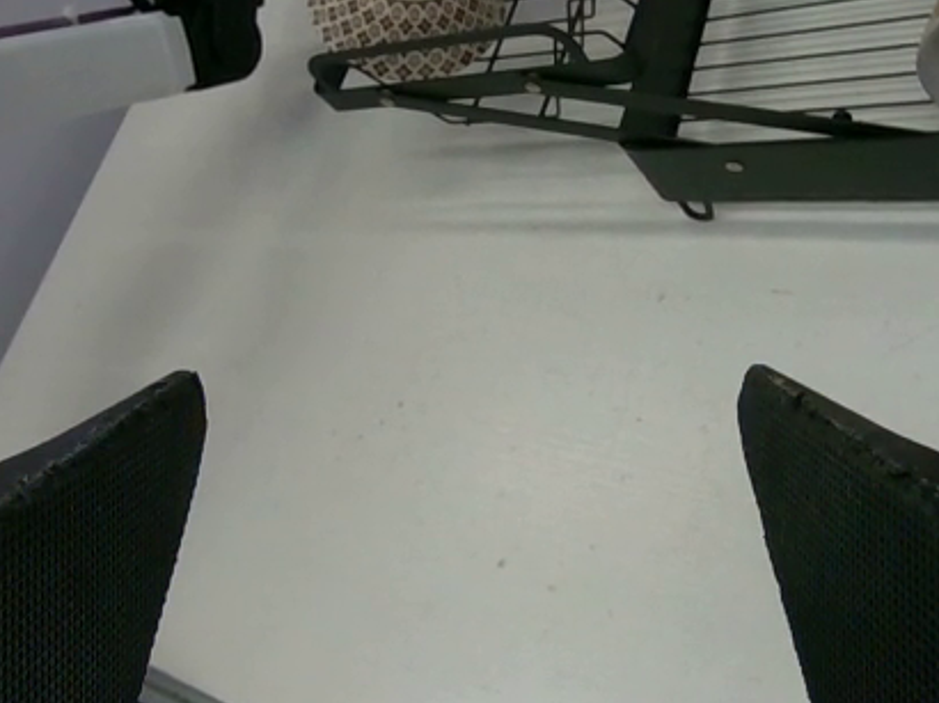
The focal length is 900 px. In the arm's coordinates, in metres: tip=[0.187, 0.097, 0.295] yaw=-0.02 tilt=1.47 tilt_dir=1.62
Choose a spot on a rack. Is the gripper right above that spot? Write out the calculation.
Rack: at (738, 40)
Going straight down, the gripper lands at: (872, 639)
Error right in the picture ~ -0.001 m
Error up in the picture ~ 0.326 m
Picture right, in the arm's axes = (cos(yaw), sin(yaw)) = (cos(-0.02), sin(-0.02)) = (1.000, -0.020)
Picture up, in the arm's axes = (-sin(yaw), cos(yaw)) = (0.020, 1.000)
Move = error right * picture right + error up * picture up = -0.001 * (1.000, -0.020) + 0.326 * (0.020, 1.000) = (0.006, 0.326) m
Target = tip + move = (0.187, 0.097) + (0.006, 0.326) = (0.193, 0.423) m
Distance to move = sqrt(0.006**2 + 0.326**2) = 0.326 m
Lined up (within 0.02 m)? 0.326 >= 0.02, so no
